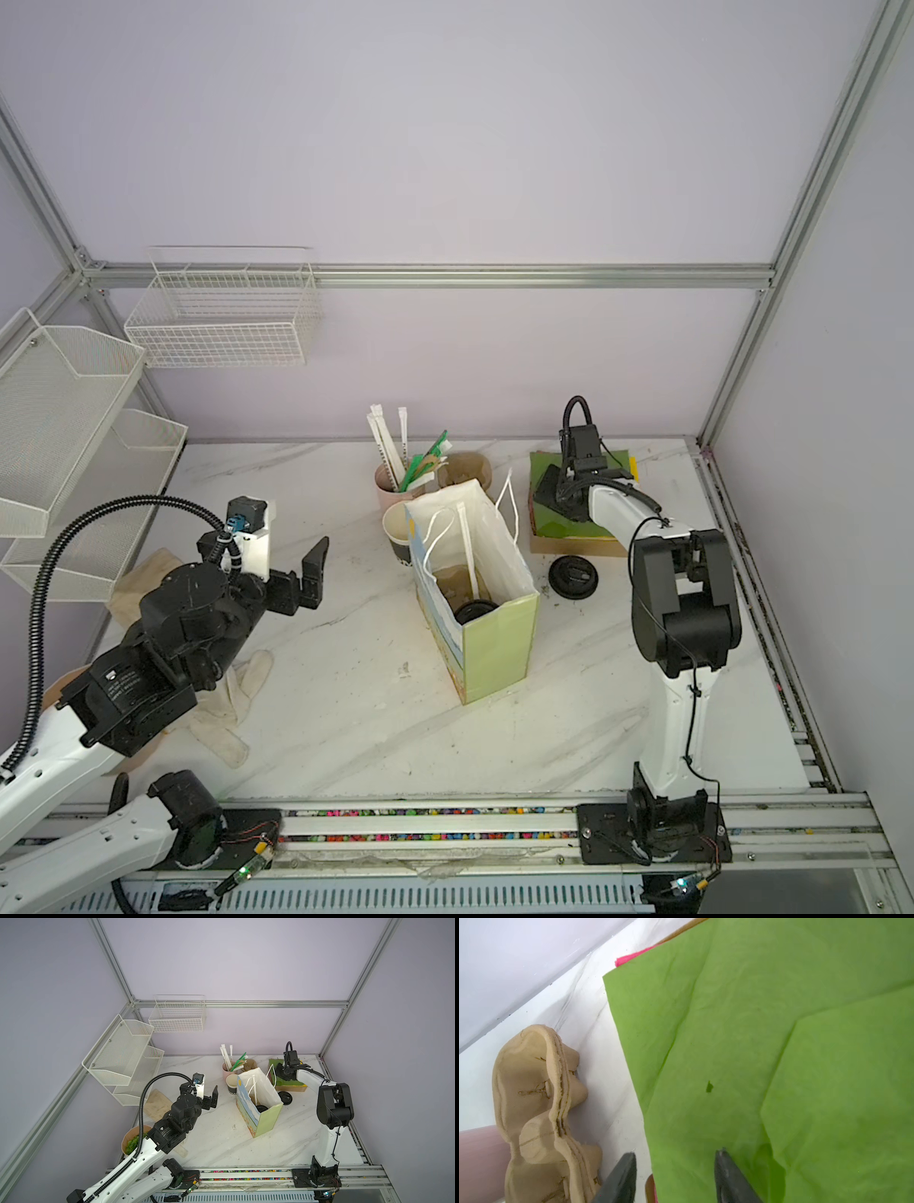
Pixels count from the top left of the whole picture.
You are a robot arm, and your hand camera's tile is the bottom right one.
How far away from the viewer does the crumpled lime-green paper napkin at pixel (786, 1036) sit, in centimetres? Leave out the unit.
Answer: 11.0
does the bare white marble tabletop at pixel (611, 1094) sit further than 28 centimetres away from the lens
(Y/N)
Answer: N
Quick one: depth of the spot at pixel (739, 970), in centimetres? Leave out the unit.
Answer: 11.5
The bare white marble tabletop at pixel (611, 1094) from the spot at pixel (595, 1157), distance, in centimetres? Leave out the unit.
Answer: 6.0
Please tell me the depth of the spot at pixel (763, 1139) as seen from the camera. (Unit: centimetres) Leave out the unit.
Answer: 11.1
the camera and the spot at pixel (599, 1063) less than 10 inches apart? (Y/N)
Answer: Y
